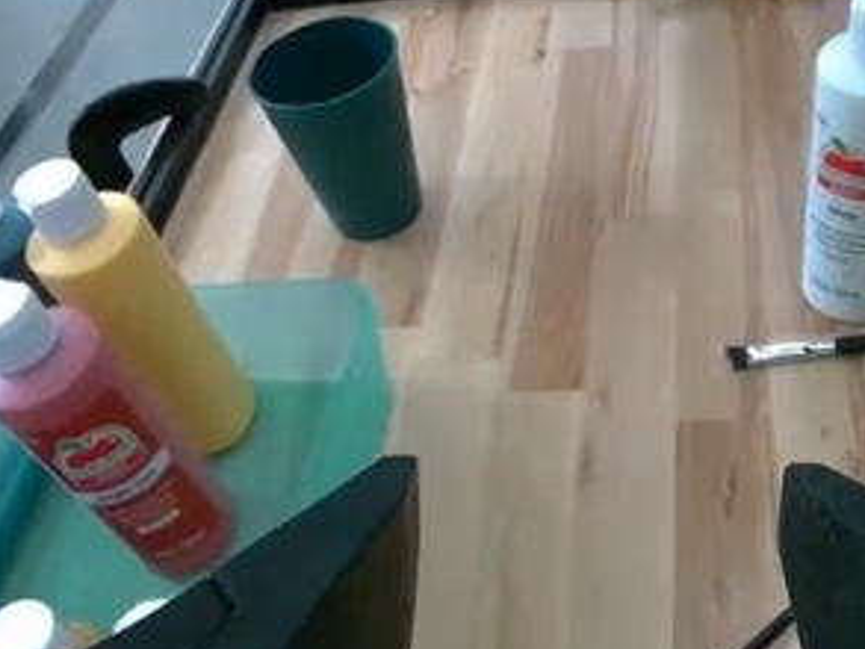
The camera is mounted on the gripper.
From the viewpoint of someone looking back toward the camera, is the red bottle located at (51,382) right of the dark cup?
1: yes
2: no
1
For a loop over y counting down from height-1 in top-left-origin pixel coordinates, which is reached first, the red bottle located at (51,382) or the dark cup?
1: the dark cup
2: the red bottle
2
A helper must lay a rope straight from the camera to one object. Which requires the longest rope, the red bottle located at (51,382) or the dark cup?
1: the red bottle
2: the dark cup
2
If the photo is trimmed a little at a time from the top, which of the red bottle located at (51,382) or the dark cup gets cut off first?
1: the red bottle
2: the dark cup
2
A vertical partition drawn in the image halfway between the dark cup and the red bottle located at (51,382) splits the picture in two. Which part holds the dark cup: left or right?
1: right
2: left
1
